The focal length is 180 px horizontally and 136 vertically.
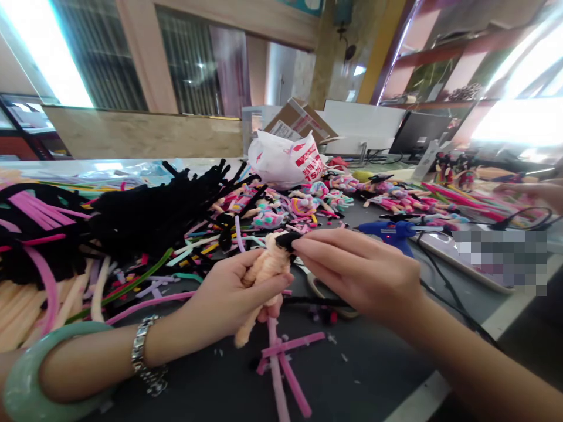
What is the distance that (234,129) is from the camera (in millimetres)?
2257

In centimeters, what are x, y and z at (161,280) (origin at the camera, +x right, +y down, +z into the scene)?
(-15.7, 12.1, 23.6)

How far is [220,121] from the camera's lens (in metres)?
2.138

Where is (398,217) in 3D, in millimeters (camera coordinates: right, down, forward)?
(277, 21, 443)

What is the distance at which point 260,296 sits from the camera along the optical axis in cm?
15.5

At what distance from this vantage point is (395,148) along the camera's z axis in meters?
1.244

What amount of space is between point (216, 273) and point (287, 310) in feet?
0.383

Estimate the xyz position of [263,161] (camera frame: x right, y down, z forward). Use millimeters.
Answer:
(-44, -161, 454)

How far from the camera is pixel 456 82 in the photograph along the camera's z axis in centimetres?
129.6

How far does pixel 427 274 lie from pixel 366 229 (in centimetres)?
13.0

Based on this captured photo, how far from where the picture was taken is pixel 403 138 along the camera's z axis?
119.9cm

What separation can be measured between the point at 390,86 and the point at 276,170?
2.075 metres

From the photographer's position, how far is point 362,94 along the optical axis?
1878mm

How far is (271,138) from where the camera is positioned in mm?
459

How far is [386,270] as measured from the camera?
0.114 metres
